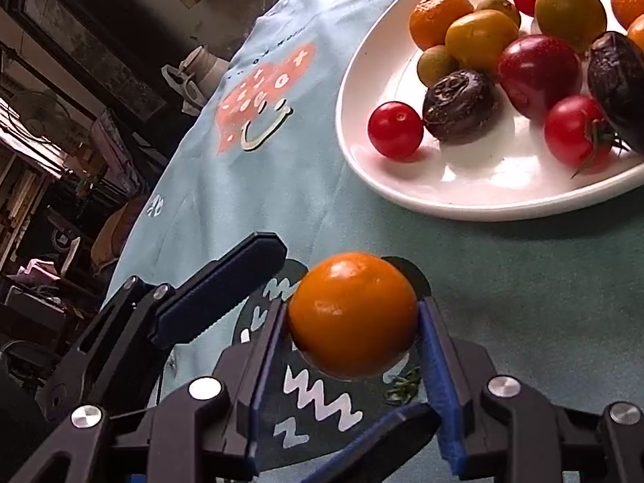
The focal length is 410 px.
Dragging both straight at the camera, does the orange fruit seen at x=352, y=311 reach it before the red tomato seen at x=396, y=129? Yes.
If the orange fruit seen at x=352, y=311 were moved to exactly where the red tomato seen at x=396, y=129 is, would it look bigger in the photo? No.
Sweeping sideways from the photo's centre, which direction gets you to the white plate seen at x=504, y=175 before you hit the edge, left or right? Right.
